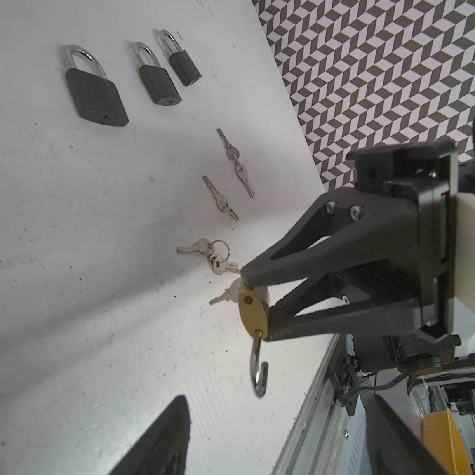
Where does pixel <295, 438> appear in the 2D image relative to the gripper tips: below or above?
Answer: below
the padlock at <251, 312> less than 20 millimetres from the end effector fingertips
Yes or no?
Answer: no
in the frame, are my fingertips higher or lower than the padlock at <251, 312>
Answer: lower
